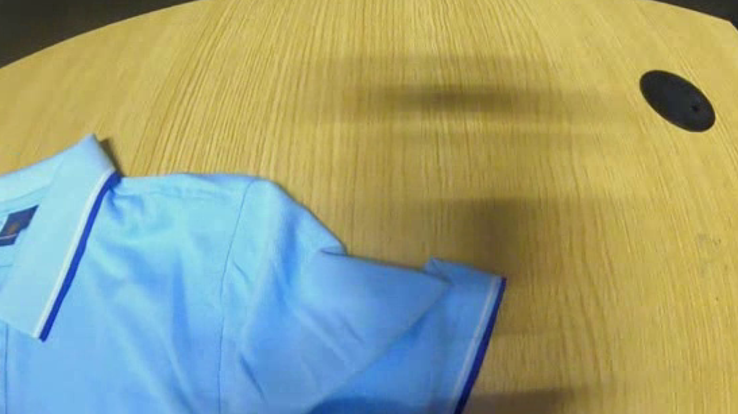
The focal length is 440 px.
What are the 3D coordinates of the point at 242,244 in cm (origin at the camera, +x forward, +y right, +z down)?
(17.6, -5.3, 1.7)

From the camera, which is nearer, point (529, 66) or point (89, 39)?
point (529, 66)

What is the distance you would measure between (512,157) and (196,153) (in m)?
0.154

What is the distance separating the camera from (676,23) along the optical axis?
9.57 inches

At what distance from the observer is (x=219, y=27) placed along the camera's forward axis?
26.2 centimetres

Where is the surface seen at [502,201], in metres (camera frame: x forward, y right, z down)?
(0.179, 0.057, -0.004)

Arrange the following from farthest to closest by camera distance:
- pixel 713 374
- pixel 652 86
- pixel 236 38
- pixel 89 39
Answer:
pixel 89 39
pixel 236 38
pixel 652 86
pixel 713 374

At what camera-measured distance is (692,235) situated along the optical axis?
163mm

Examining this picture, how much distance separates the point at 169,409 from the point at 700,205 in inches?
10.51

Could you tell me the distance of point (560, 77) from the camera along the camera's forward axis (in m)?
0.214

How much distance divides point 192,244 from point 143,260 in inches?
1.11

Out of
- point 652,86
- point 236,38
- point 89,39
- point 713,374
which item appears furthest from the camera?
point 89,39

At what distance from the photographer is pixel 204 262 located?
0.575 ft

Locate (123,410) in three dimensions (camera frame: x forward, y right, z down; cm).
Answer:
(14.7, -10.9, 9.5)

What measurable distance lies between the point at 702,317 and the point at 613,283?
50 mm

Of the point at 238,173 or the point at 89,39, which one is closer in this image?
the point at 238,173

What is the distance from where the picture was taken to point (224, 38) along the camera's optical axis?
10.03 inches

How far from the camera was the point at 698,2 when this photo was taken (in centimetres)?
24.2

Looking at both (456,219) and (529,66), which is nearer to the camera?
(456,219)

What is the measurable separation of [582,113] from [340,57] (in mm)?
134

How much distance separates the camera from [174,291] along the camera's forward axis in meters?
0.170

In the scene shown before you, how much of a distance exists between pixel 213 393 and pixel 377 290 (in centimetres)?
8.1

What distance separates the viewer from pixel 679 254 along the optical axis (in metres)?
0.159
